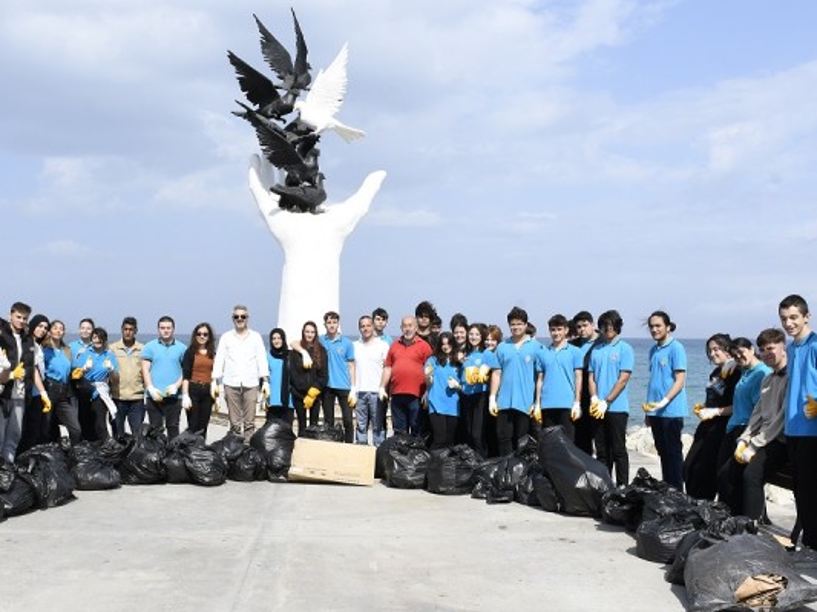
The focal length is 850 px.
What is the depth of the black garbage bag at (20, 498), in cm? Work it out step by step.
Opposite edges: (17, 475), (17, 515)
Real size ≈ 28.3 cm
Size in the image = 515 − 475 = 40 px
Distance = focal length × real size ÷ size in the image = 850 × 28.3 ÷ 40 = 601.4 cm
